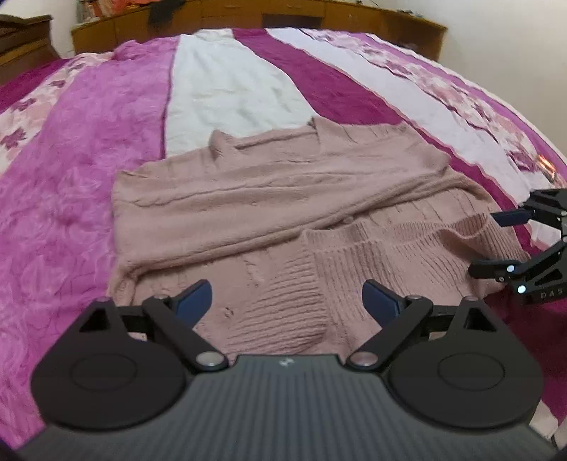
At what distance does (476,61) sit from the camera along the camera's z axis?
4.664 feet

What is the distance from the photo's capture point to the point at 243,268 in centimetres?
21.1

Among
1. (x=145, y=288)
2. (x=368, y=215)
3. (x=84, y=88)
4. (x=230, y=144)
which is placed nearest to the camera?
(x=145, y=288)

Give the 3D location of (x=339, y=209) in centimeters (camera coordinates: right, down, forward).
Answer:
(5.0, -1.0, 25.2)

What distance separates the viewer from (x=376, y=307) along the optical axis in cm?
11.2

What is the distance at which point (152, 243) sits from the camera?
20.4cm

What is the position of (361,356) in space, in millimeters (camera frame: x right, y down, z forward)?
(19, 35, 60)

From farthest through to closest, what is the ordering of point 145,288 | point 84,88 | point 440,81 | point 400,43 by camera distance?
1. point 400,43
2. point 440,81
3. point 84,88
4. point 145,288

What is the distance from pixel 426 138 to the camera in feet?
1.40

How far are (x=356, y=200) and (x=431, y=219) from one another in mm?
98

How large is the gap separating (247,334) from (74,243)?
213 millimetres

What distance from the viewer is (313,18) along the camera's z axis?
76.94 inches

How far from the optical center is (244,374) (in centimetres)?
5.4

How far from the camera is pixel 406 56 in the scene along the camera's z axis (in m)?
0.97

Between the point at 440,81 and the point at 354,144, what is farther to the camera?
the point at 440,81

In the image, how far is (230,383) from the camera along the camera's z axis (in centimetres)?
5.0

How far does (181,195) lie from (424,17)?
275.7 centimetres

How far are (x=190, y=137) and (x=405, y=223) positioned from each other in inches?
13.20

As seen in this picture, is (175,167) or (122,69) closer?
(175,167)

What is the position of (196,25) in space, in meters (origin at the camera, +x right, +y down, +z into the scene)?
(-0.767, -1.633, 1.677)

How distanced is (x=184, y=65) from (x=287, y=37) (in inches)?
24.18

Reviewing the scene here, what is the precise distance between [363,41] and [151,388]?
1.51 metres

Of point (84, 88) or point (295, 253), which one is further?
point (84, 88)
